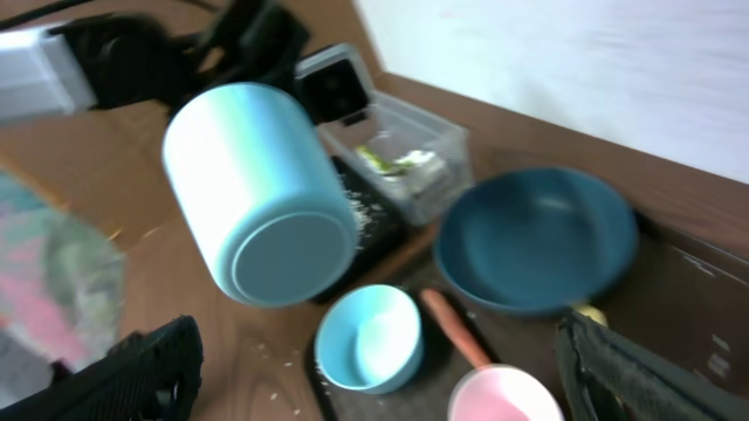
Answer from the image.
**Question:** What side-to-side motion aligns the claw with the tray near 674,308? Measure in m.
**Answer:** right 0.278 m

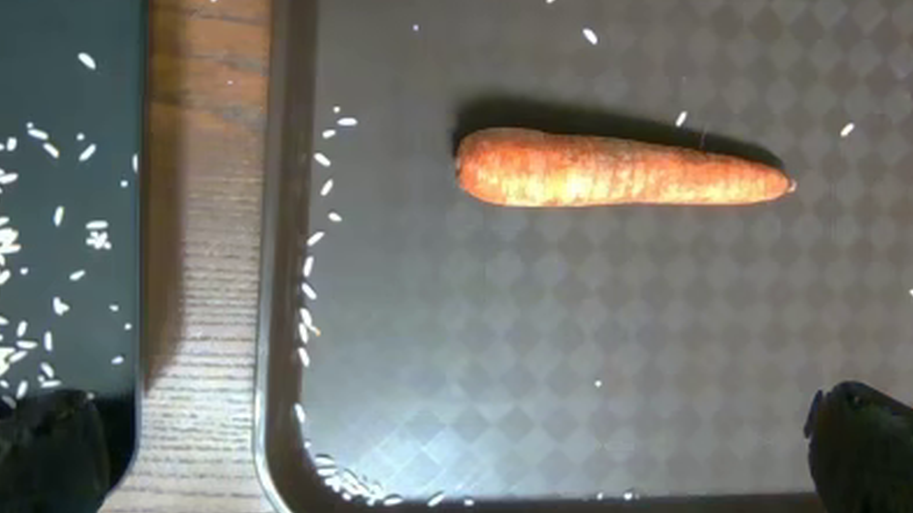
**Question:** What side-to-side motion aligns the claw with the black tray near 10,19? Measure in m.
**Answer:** left 0.145 m

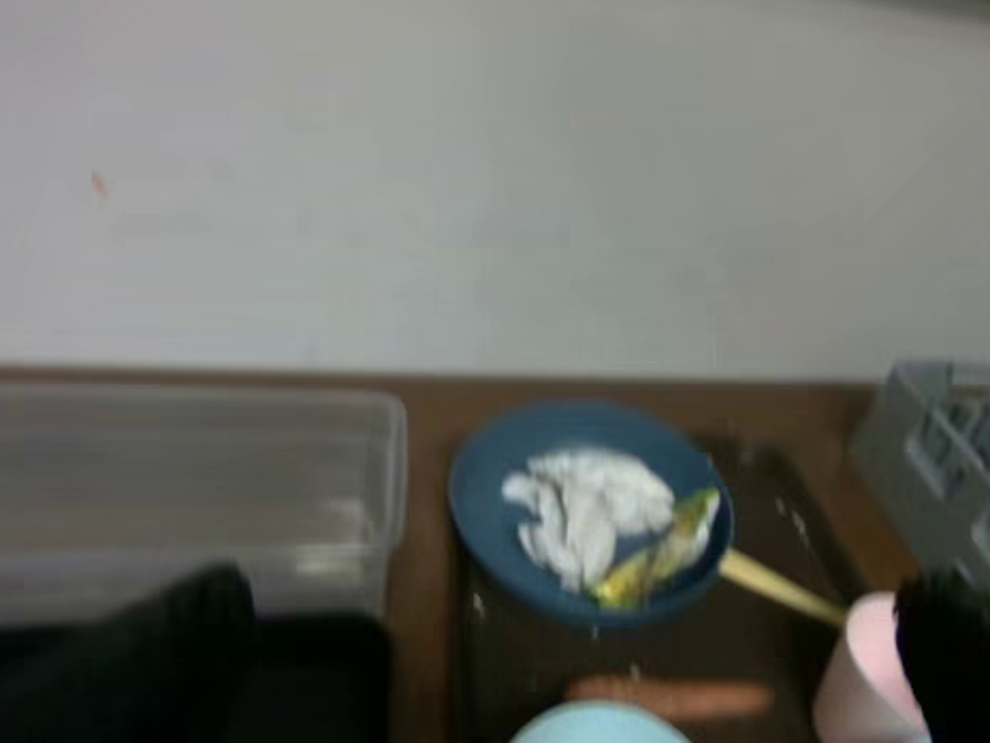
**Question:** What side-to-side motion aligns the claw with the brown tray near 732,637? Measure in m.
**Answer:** right 0.107 m

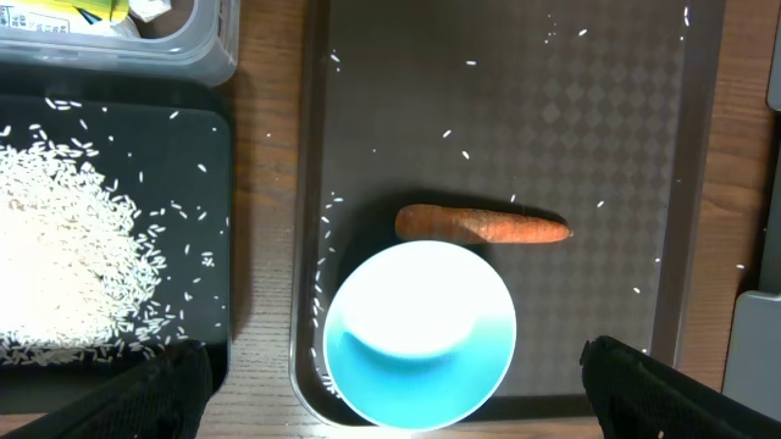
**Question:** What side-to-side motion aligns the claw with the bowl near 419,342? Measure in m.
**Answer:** right 0.019 m

